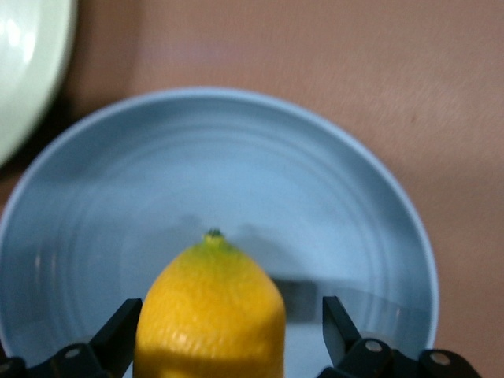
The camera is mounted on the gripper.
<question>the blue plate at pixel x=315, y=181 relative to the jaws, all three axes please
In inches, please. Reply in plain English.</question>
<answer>Measured from the fingertips in the gripper frame, the blue plate lies 1.5 inches right, 2.6 inches up and 0.9 inches back.</answer>
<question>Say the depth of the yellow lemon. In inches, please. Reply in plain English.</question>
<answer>The yellow lemon is at a depth of 4.1 inches.</answer>
